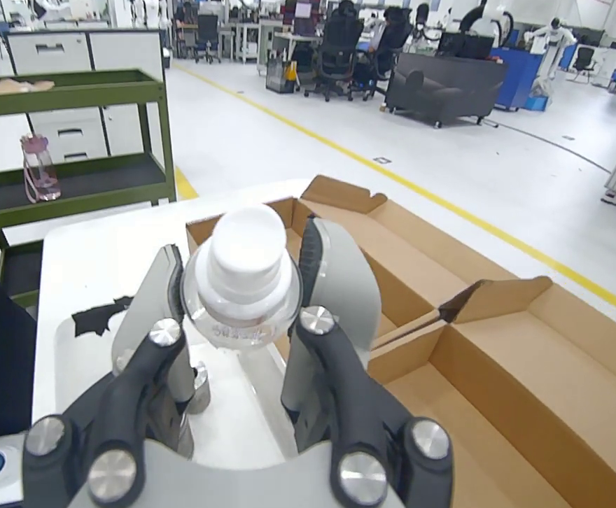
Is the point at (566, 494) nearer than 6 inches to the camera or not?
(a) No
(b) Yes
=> a
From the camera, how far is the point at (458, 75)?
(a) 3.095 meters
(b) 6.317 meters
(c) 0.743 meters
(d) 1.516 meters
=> a
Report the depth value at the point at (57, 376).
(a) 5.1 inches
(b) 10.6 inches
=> b
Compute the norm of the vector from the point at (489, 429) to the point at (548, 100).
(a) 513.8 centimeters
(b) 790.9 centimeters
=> a
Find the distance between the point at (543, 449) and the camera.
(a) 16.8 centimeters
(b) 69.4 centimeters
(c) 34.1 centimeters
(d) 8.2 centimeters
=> c
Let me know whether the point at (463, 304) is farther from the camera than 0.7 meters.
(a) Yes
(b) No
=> b
